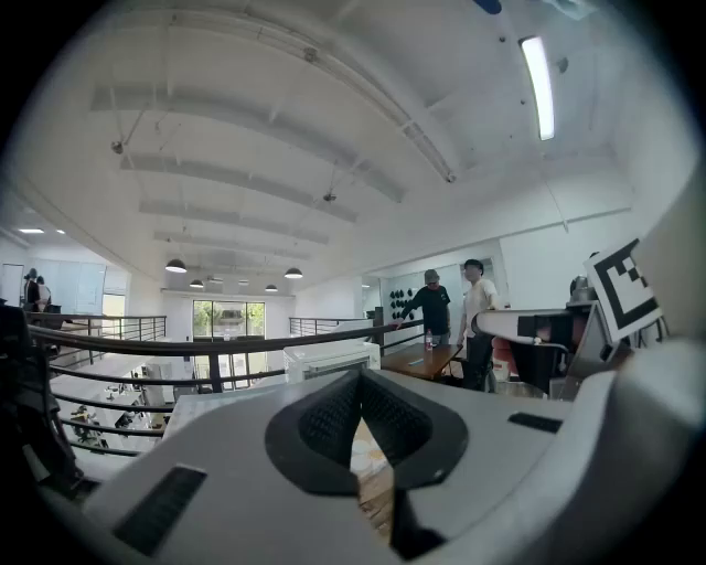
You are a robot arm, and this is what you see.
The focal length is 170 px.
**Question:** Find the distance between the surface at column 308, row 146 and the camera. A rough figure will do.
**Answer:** 194 centimetres

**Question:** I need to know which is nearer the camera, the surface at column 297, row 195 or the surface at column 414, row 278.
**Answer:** The surface at column 297, row 195

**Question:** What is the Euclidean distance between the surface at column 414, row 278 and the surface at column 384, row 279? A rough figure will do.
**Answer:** 107 centimetres

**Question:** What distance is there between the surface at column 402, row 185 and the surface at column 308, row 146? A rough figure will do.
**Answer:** 194 centimetres

